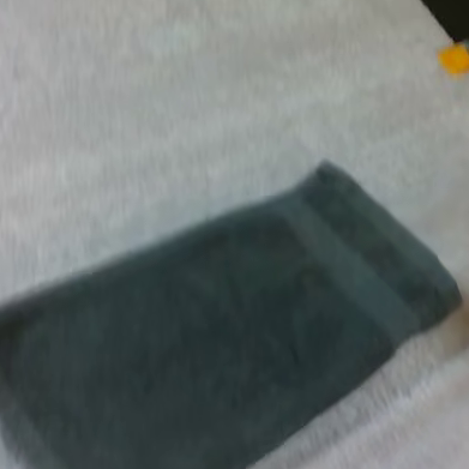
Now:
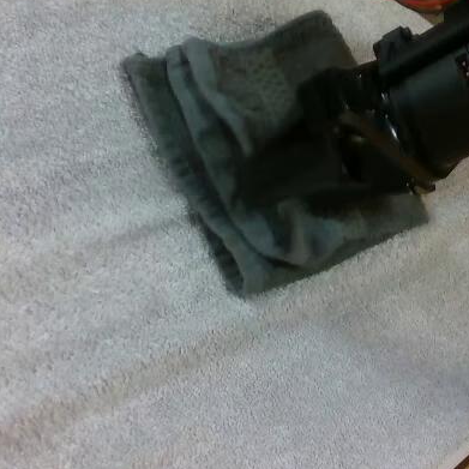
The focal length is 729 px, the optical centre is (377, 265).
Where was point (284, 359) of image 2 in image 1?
out of view
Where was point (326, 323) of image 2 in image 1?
out of view
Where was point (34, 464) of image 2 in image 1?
out of view
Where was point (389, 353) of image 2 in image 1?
out of view
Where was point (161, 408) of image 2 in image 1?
out of view
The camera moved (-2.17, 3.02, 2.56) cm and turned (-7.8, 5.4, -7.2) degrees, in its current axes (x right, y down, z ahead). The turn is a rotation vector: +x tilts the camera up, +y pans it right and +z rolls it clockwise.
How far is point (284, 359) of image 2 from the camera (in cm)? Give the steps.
Match in image 1: out of view, so can't triangulate
Depth ≈ 40.1 cm
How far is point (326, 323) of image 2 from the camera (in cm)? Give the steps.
Match in image 1: out of view, so can't triangulate
Depth ≈ 42.3 cm
